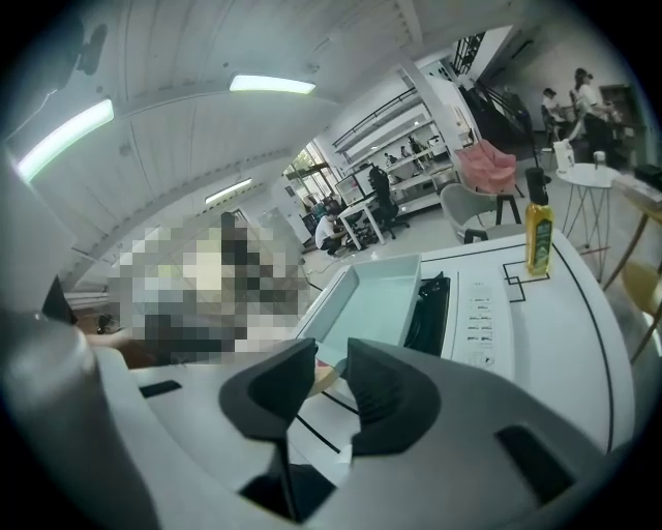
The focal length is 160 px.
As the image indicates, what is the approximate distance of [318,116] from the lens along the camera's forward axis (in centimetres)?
262.7

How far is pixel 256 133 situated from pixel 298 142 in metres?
1.622

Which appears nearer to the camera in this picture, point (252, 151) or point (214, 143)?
point (214, 143)

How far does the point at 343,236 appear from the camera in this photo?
2.976m

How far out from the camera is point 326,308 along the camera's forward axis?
0.946 ft

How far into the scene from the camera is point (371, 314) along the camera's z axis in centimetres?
25.5

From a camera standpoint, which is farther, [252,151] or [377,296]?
[252,151]

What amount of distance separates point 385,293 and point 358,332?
87 mm

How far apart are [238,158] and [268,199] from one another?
79.00 inches

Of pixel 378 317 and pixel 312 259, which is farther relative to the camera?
pixel 312 259

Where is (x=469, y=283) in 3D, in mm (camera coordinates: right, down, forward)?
(227, 34, 207)

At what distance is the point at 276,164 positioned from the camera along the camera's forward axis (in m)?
3.633

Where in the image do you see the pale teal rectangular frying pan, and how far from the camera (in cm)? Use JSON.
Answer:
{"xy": [372, 301], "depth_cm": 27.6}

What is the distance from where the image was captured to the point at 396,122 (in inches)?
207.53

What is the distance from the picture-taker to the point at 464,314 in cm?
17.6

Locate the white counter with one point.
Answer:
(564,343)

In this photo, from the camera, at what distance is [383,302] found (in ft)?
0.852

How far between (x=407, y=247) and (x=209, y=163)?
3.490m

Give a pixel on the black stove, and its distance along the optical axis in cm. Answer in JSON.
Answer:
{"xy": [429, 312], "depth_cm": 21.9}

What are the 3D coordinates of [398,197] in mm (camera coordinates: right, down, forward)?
(1569, -1512, 3306)

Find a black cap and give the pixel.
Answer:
(536, 187)
